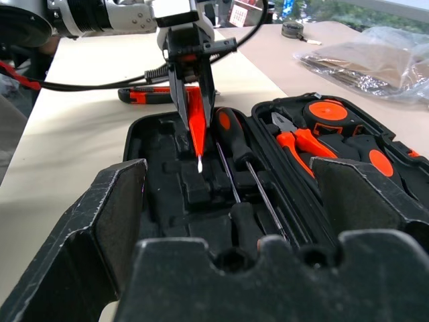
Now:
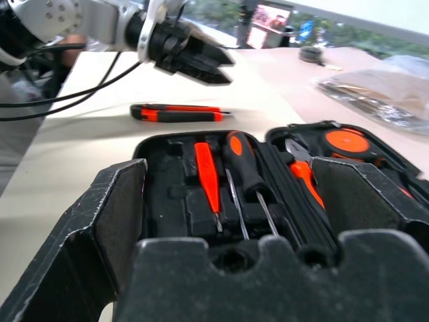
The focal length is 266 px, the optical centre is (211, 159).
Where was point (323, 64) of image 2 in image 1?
[305, 39]
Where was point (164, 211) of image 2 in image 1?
[161, 185]
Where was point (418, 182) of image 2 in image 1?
[393, 144]
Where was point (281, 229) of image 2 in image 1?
[269, 192]
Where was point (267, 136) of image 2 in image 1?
[254, 110]
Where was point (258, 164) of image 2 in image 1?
[246, 137]
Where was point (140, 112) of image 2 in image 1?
[128, 95]
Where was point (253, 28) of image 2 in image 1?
[234, 6]
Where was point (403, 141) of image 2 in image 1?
[381, 109]
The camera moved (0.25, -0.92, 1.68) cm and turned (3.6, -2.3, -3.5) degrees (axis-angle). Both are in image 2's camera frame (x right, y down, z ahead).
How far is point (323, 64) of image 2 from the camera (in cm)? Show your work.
Same point in image 1: (305, 39)
Lens distortion: small
With the camera's turn undone = (305, 39) rotated by (-3.6, 2.3, 3.5) degrees = (321, 63)
Disparity in x = 321 - 323 = -2 px, too small to triangulate
Estimated depth ~ 63.8 cm
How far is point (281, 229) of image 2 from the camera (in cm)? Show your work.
Same point in image 1: (269, 192)
Lens distortion: small
With the camera's turn undone = (269, 192) rotated by (-3.6, 2.3, 3.5) degrees = (278, 213)
Disparity in y = 213 - 229 = -16 px
Pixels from centre = 213 - 159 = 54 px
Depth = (focal length * move down - pixels from centre * move ahead) / disparity = (266 * (-0.92) - 54 * 1.68) / (-16) = (-244.72 - 90.72) / (-16) = -335.44 / (-16) = 21.0 cm
